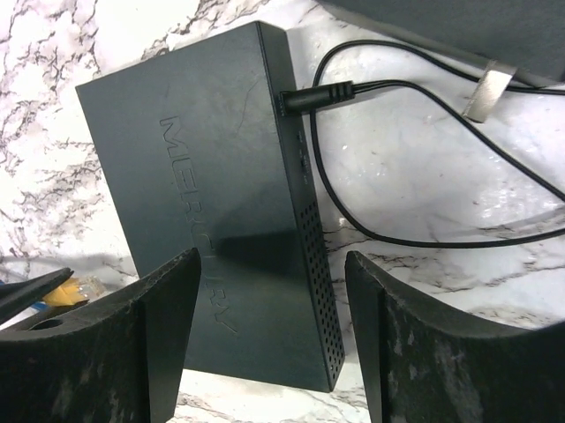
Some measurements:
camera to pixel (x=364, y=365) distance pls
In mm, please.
115

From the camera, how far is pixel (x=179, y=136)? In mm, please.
146

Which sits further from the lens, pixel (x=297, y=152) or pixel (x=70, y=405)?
pixel (x=297, y=152)

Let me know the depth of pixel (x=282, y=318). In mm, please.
155

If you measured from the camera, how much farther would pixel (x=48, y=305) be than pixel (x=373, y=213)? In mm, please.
50

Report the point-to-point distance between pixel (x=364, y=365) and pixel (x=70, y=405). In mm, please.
86

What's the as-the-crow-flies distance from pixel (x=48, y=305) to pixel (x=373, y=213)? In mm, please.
191

